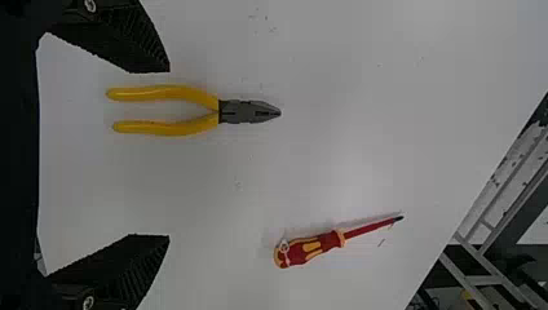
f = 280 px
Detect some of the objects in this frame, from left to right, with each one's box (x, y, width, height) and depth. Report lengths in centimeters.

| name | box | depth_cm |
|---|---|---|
| yellow-handled pliers | [106, 85, 174, 51] | 27.4 |
| red screwdriver | [274, 216, 129, 53] | 37.3 |
| metal ladder | [439, 127, 109, 183] | 148.2 |

